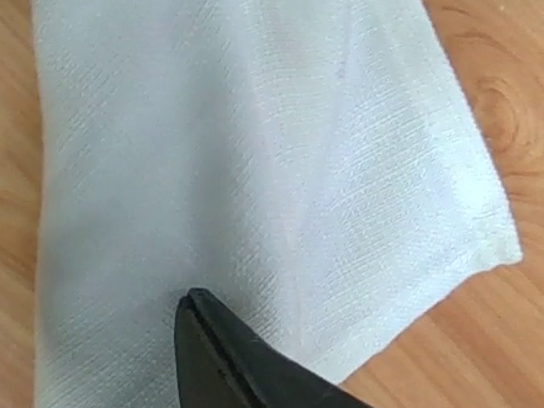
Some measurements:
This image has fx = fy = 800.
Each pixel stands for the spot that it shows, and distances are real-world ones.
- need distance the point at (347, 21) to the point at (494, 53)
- 3.7 cm
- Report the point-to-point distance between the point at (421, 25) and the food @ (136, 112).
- not visible
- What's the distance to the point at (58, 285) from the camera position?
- 17.5 cm
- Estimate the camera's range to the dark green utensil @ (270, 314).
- no dark green utensil in this image
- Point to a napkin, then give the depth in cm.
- (233, 144), 17.7 cm
